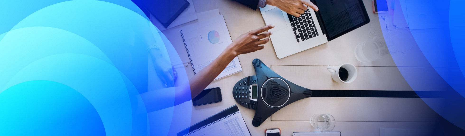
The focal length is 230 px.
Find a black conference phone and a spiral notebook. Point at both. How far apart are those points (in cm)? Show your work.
Black conference phone: at (267, 92), depth: about 106.0 cm
Spiral notebook: at (208, 45), depth: about 108.7 cm
Gap in the image plane: about 34.7 cm
Depth gap = 108.7 - 106.0 = 2.7 cm
Distance = sqrt(gap in the image plane^2 + depth gap^2) = sqrt(34.7^2 + 2.7^2) = 34.8 cm
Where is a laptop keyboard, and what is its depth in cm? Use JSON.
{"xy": [303, 26], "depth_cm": 106.4}
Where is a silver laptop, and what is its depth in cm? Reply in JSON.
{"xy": [293, 31], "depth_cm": 106.8}
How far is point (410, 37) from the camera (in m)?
1.00
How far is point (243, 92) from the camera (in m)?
1.07
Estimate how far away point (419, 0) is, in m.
0.97
